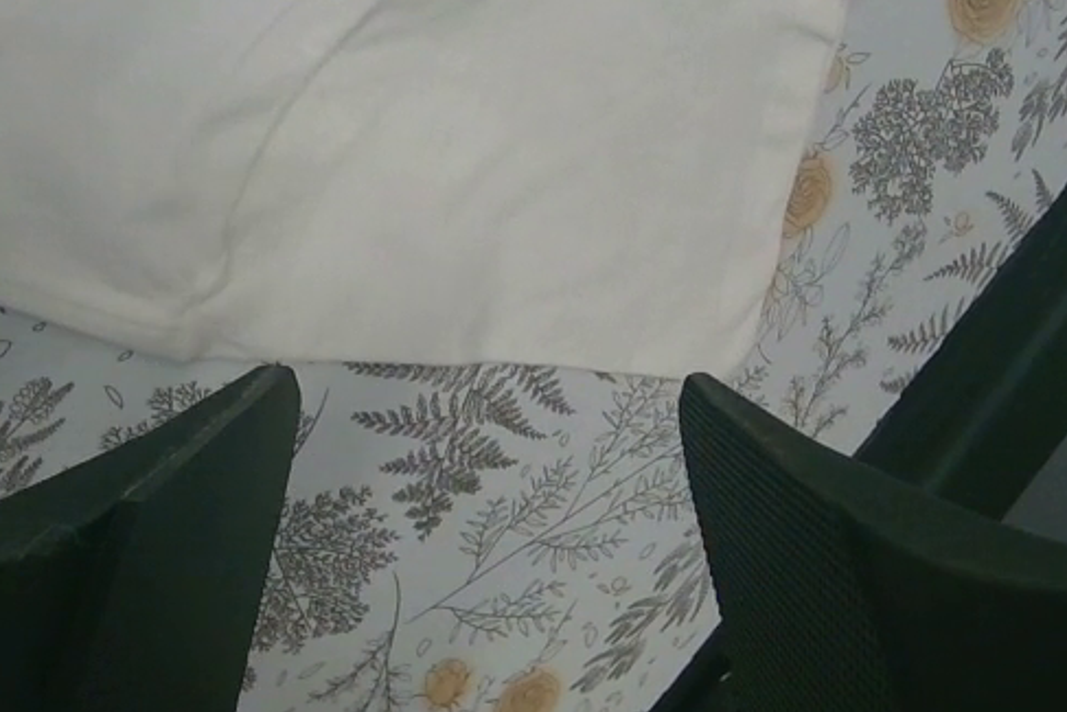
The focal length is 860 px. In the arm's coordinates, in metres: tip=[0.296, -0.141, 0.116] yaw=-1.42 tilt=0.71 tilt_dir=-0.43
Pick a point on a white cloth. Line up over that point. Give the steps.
White cloth: pixel (410, 58)
Spot straight below the gripper: (327, 250)
Offset right in the image ≈ 0.025 m
Offset up in the image ≈ 0.051 m
Image right, in the arm's axes = (cos(yaw), sin(yaw)) = (cos(-1.42), sin(-1.42)) = (0.150, -0.989)
Image up, in the arm's axes = (-sin(yaw), cos(yaw)) = (0.989, 0.150)
Move = offset right × image right + offset up × image up = 0.025 × (0.150, -0.989) + 0.051 × (0.989, 0.150) = (0.054, -0.017) m
New position = tip + move = (0.296, -0.141) + (0.054, -0.017) = (0.350, -0.158) m
Distance to move = √(0.054² + (-0.017)²) = 0.057 m
Lined up already (within 0.02 m)? 0.057 ≥ 0.02, so no
